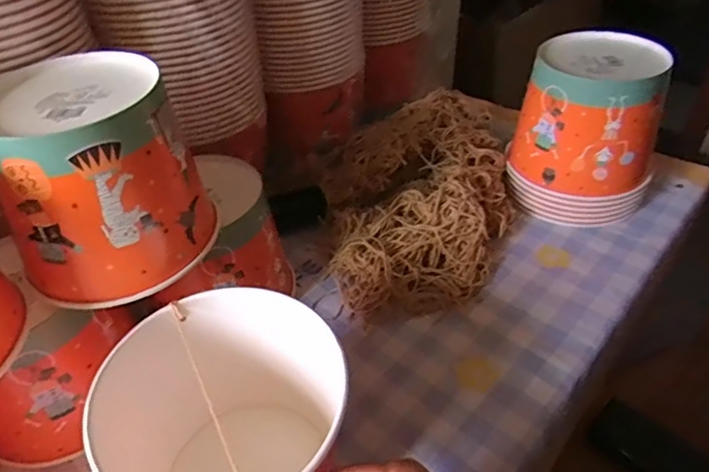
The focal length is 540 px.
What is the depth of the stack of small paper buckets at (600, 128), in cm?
61.2
